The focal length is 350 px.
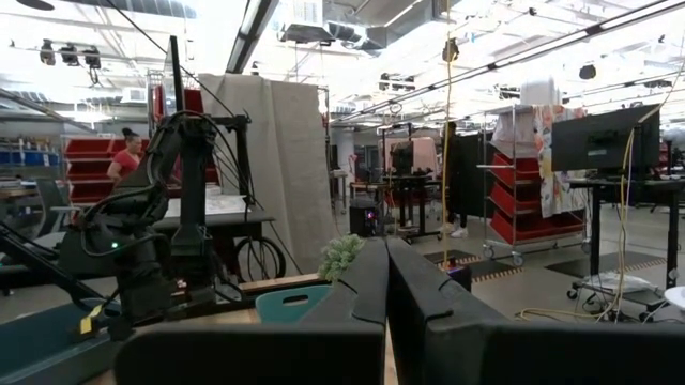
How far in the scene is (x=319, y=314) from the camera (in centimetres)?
6.1

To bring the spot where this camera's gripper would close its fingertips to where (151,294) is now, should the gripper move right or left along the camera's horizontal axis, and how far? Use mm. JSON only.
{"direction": "left", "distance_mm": 284}

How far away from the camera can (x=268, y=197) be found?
229.8 centimetres

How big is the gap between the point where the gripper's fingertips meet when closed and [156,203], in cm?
51.4

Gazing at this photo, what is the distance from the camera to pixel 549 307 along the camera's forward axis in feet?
8.762

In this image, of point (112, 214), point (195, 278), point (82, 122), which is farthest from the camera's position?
point (82, 122)

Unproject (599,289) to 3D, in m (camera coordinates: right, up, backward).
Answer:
(1.914, -0.721, -2.612)

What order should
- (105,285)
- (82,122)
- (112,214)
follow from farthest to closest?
(82,122) → (105,285) → (112,214)

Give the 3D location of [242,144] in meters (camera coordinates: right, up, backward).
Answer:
(-0.467, 0.220, -1.542)

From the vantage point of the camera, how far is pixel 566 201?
381.8 cm

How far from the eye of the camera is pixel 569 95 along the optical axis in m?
4.777

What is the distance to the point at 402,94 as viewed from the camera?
535.6 centimetres

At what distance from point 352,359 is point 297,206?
8.095 feet

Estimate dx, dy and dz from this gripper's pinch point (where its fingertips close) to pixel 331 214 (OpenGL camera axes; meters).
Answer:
(-0.134, -0.134, -2.530)

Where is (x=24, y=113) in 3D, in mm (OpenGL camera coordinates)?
(-4366, 1086, -4645)

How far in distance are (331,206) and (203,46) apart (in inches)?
101.60

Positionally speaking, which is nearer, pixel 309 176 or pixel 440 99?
pixel 309 176

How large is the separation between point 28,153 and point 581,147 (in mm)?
6466

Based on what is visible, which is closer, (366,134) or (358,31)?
(358,31)

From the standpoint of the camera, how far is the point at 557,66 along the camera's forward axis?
441.3cm

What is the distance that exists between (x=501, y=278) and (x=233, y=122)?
2907 mm

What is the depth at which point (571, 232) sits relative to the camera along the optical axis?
4.019 meters

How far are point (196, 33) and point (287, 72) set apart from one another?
1189 mm

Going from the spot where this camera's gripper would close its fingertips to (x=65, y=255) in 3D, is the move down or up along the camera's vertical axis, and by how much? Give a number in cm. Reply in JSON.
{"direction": "down", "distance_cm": 5.6}

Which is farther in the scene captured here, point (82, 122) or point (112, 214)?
point (82, 122)

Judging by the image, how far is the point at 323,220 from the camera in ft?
8.532

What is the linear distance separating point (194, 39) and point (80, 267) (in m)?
4.056
